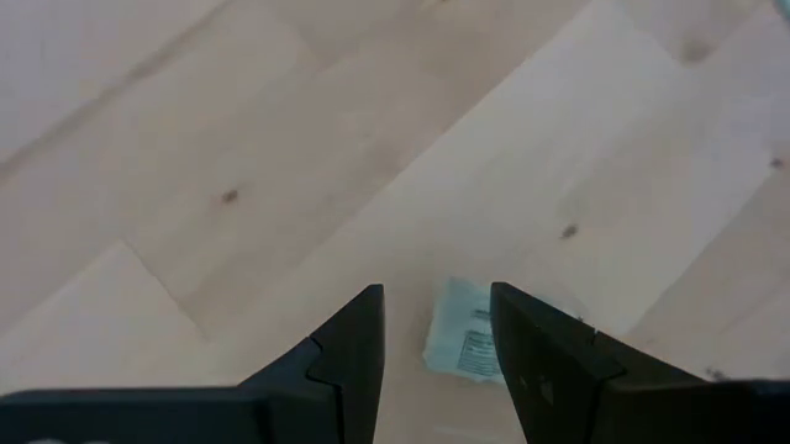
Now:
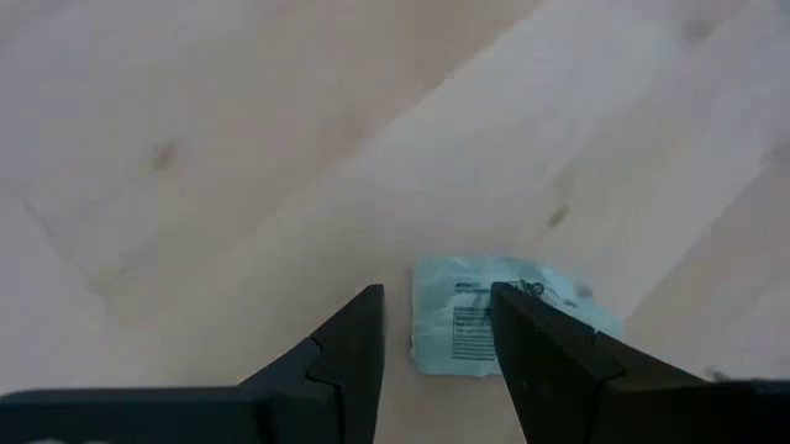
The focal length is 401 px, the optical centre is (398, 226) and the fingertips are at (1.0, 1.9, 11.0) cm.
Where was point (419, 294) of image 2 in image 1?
[439, 311]
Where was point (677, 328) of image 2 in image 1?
[681, 337]
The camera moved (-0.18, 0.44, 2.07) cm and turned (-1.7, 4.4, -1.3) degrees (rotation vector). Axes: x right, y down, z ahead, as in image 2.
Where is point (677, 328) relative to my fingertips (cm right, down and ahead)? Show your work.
Match in image 1: (681, 337)
Lens distortion: small
Without the rotation = (681, 337) rotated by (1.7, -4.4, 1.3) degrees = (633, 325)
Parallax in x = 633 - 677 = -44 px
Pixels from centre = 633 - 398 = 235 px
Depth = (focal length * move right - pixels from centre * move ahead) / parallax = (401 * (-0.18) - 235 * 2.07) / (-44) = (-72.18 - 486.45) / (-44) = -558.63 / (-44) = 12.7 cm
Right of the camera = (x - centre x) * depth / focal length = (677 - 398) * 12.7 / 401 = 8.8 cm
Down from the camera = (y - centre y) * depth / focal length = (328 - 226) * 12.7 / 401 = 3.2 cm
From the fingertips = (right, down, depth) - fingertips = (8.8, 3.2, 12.7) - (1.0, 1.9, 11.0) = (7.8, 1.3, 1.7) cm
Would the fingertips close on that exact spot? no
